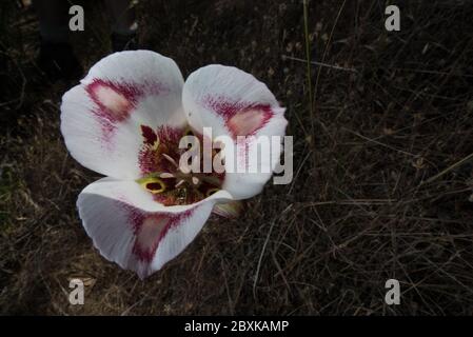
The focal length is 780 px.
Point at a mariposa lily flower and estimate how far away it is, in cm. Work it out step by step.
Position in the image: (148, 152)
Edges: (103, 255), (209, 65)
Size in the image = √((209 − 103)² + (255 − 65)²) = 218 px
True size ≈ 6.4 cm
Distance = focal length × true size / size in the image = 780 × 6.4 / 218 = 22.9 cm
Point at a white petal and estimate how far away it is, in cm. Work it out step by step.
Position in the image: (139, 224)
Edges: (80, 216), (198, 232)
Size in the image = √((198 − 80)² + (232 − 216)²) = 119 px
True size ≈ 3.3 cm
Distance = focal length × true size / size in the image = 780 × 3.3 / 119 = 21.6 cm
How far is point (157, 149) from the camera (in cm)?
24.6
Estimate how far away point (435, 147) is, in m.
0.300
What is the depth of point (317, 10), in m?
0.334
